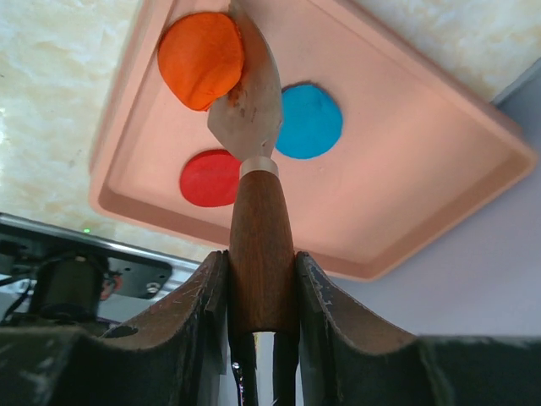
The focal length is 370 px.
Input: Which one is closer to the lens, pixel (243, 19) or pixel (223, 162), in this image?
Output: pixel (243, 19)
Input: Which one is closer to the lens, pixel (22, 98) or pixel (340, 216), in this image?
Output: pixel (22, 98)
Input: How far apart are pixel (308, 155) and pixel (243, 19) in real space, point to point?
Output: 12.4 cm
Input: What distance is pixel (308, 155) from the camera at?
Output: 30.4 cm
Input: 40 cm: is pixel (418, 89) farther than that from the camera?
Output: nope
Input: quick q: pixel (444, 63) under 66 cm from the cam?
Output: yep
